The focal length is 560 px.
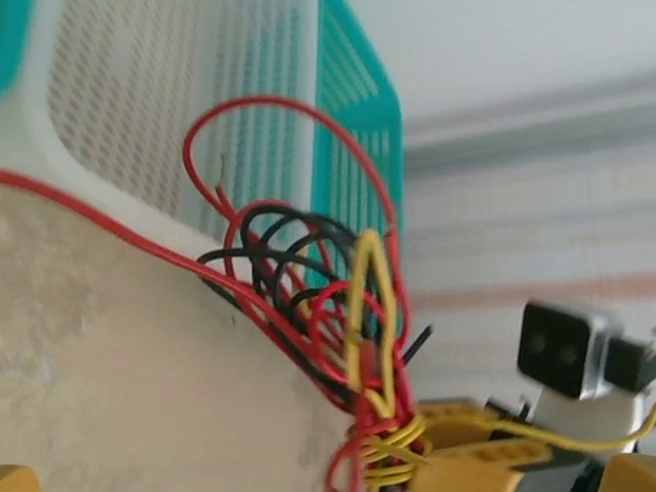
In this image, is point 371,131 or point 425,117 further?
point 425,117

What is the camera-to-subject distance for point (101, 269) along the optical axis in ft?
1.291

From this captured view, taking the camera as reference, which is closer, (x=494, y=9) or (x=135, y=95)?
(x=135, y=95)

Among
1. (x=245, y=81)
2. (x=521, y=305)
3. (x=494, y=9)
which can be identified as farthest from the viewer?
(x=521, y=305)

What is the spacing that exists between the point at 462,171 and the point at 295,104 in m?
0.523

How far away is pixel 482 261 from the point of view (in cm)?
90.0

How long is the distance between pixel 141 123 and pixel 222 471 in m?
0.310

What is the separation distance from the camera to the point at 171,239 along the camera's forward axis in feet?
1.016

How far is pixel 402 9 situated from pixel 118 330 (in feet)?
1.786

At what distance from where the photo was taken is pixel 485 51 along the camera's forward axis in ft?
2.625

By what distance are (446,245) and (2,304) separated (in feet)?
2.377

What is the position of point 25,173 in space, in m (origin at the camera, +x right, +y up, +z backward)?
(-0.169, 0.041, -0.308)

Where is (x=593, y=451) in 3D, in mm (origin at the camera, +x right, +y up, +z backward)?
(120, -93, -251)

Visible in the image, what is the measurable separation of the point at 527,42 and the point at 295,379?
0.548m

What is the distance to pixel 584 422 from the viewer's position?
26.5 cm

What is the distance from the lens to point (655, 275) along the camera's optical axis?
2.614 ft

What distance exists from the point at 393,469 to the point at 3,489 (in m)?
0.158

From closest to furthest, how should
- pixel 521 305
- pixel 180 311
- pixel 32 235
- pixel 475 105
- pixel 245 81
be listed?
1. pixel 32 235
2. pixel 180 311
3. pixel 245 81
4. pixel 521 305
5. pixel 475 105

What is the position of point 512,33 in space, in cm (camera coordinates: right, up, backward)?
(24.6, 28.2, -76.8)

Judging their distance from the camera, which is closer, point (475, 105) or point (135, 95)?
point (135, 95)

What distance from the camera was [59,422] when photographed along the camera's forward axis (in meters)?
0.345

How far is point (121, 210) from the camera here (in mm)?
275

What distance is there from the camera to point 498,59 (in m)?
0.822
